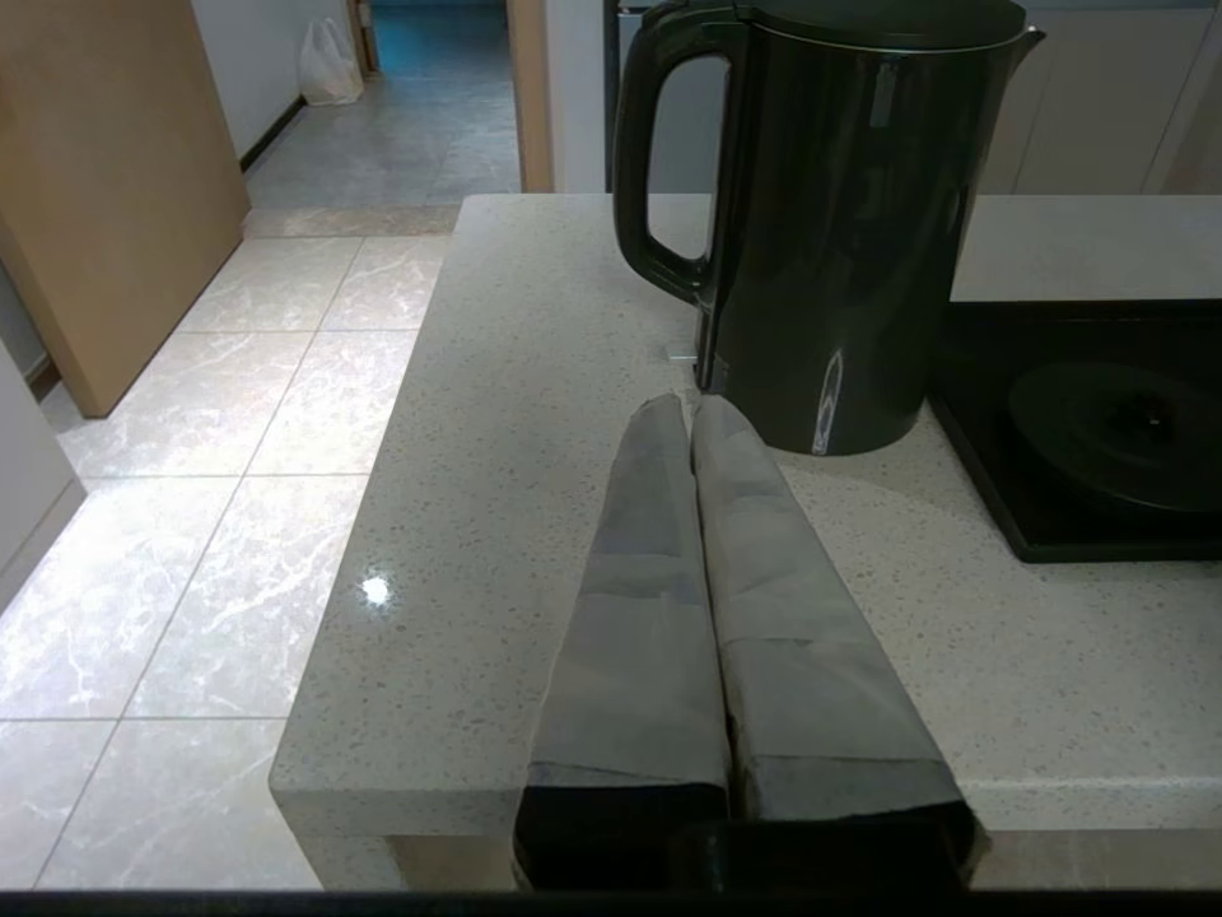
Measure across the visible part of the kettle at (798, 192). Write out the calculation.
Actual span ≈ 18.6 cm
Edges: (615, 132), (962, 247)
Span in pixels = sqrt((962 - 615)^2 + (247 - 132)^2) = 366 px
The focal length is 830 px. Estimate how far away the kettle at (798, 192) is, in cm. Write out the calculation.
Distance from the camera = focal length * actual span / span in pixels = 830 * 18.6 / 366 = 42.2 cm
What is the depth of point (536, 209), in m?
0.757
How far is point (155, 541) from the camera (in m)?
1.672
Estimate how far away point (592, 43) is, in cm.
185.3
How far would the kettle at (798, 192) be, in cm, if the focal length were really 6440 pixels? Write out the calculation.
Distance from the camera = focal length * actual span / span in pixels = 6440 * 18.6 / 366 = 327.3 cm
